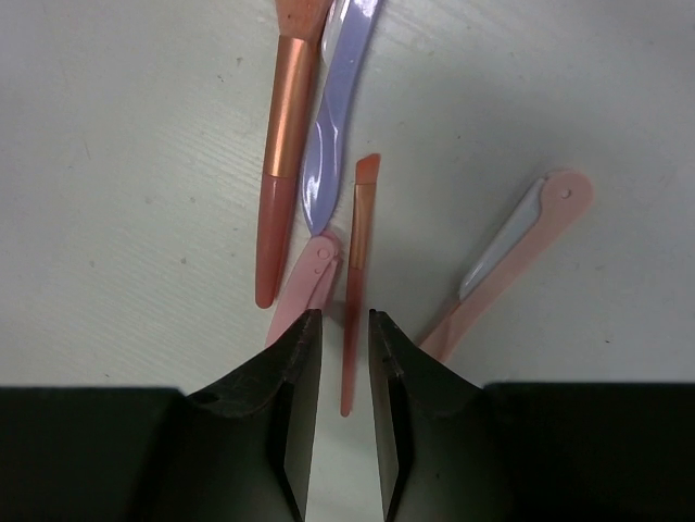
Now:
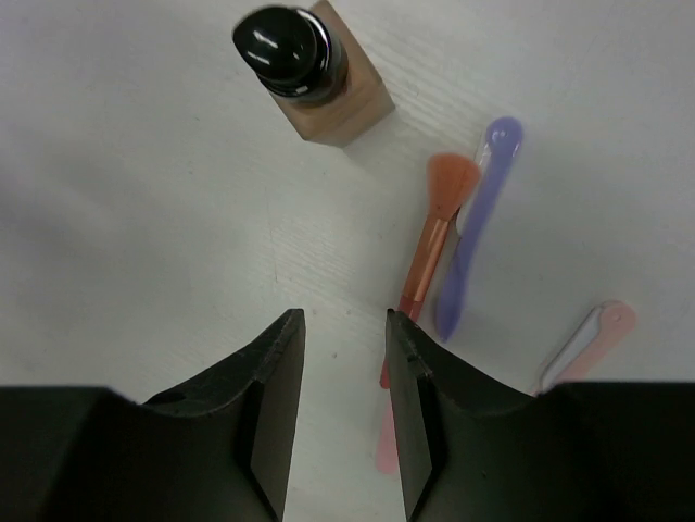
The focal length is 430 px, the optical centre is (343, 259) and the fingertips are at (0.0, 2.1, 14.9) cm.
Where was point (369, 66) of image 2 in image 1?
out of view
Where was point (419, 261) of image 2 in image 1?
[276, 112]
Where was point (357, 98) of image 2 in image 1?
out of view
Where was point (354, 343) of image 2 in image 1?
[206, 241]
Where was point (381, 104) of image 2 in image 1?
out of view
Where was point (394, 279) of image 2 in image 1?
[249, 146]
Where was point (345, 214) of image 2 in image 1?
[167, 43]
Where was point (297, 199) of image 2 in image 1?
[92, 20]
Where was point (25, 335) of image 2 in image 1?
out of view
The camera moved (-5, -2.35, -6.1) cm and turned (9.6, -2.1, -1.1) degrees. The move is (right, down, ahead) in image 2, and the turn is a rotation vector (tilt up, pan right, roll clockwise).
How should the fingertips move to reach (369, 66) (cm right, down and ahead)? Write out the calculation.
Match in image 1: out of view, so can't triangulate
Depth ≈ 13.2 cm
Right of the camera = (x − centre x) × depth / focal length = (369 − 343) × 13.2 / 430 = 0.8 cm
Down from the camera = (y − centre y) × depth / focal length = (66 − 259) × 13.2 / 430 = -5.9 cm
Offset = (right, down, depth) − fingertips = (0.8, -5.9, 13.2) − (0.0, 2.1, 14.9) = (0.8, -8.0, -1.7) cm
Is that point where the fingertips would close? no
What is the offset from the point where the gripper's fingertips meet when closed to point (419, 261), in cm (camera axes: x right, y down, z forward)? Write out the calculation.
Match in image 1: (276, 112)
Lens distortion: small
Corrected for the turn = (276, 112) rotated by (-9.6, 2.1, 1.1) degrees = (297, 188)
Disparity in x = 297 − 419 = -122 px
Pixels from centre = 297 − 343 = -46 px
Depth = (focal length × move right − pixels from centre × move ahead) / disparity = (430 × (-5) − (-46) × (-6.1)) / (-122) = (-2150 − 280.6) / (-122) = -2430.6 / (-122) = 19.9 cm
Right of the camera = (x − centre x) × depth / focal length = (419 − 343) × 19.9 / 430 = 3.5 cm
Down from the camera = (y − centre y) × depth / focal length = (261 − 259) × 19.9 / 430 = 0.1 cm
Offset = (right, down, depth) − fingertips = (3.5, 0.1, 19.9) − (0.0, 2.1, 14.9) = (3.5, -2.0, 5.0) cm
Is that point where the fingertips would close? no
